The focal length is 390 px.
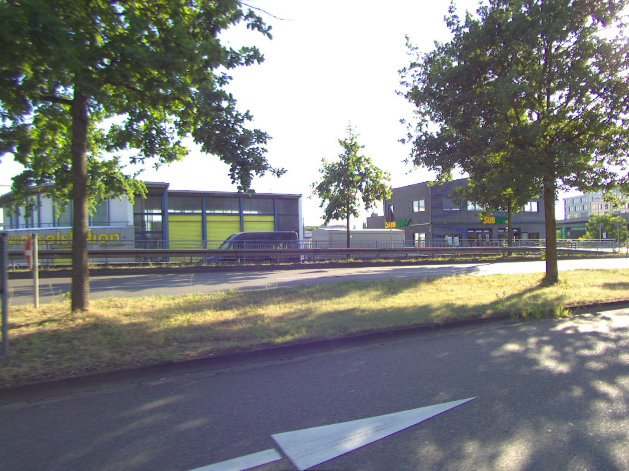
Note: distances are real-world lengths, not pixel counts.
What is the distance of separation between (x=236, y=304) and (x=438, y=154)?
6.55 metres

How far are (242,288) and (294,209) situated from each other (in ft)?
82.5

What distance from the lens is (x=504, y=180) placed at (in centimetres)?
943

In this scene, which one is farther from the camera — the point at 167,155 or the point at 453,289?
the point at 453,289

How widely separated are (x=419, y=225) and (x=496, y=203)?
12.2 meters

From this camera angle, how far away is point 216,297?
834cm

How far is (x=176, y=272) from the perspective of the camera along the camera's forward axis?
14.2 metres

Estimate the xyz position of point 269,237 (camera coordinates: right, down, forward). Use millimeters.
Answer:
(-2633, 92, 22493)

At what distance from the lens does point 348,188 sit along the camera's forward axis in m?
22.0

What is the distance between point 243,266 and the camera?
54.5ft

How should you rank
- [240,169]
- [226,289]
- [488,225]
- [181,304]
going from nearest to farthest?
[240,169] → [181,304] → [226,289] → [488,225]

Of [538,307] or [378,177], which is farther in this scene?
[378,177]

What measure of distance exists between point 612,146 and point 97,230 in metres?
26.9

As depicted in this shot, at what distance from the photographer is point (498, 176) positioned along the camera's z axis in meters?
9.59

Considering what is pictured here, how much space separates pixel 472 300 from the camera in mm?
7752

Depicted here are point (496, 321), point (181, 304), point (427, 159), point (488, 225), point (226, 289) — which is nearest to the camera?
point (496, 321)

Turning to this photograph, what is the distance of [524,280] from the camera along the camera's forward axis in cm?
1160

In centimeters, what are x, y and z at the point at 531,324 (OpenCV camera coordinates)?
(366, 144, 654)

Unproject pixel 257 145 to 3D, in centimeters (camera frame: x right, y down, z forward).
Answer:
(-95, -144, 645)

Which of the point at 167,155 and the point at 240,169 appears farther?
the point at 167,155

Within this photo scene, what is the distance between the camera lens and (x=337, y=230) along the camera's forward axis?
24.6m

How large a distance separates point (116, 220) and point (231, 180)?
2434 cm

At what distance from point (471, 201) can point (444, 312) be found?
17.5ft
